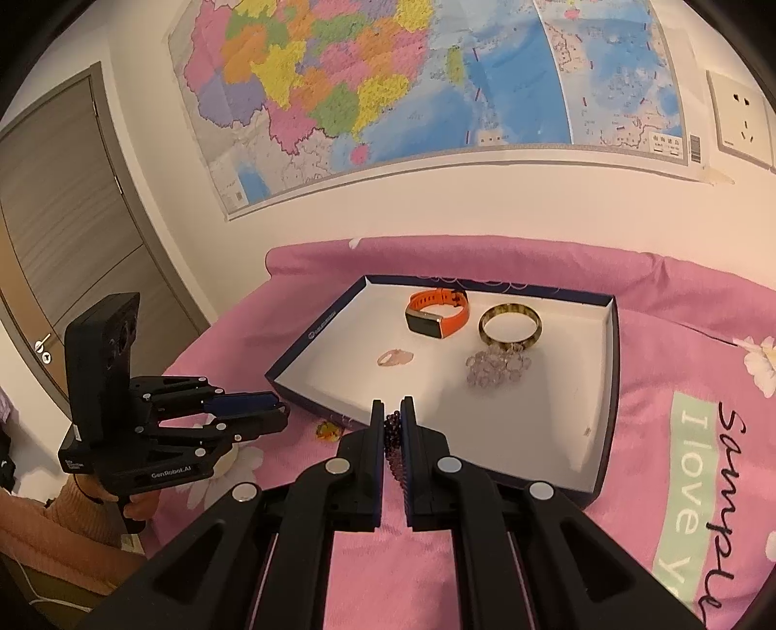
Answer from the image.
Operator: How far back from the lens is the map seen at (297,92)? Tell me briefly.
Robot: Looks like 324 millimetres.
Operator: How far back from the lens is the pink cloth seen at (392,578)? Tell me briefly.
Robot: Looks like 139 millimetres.
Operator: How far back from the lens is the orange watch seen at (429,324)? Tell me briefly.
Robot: Looks like 286 millimetres.
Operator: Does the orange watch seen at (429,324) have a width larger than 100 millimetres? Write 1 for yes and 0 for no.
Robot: 0
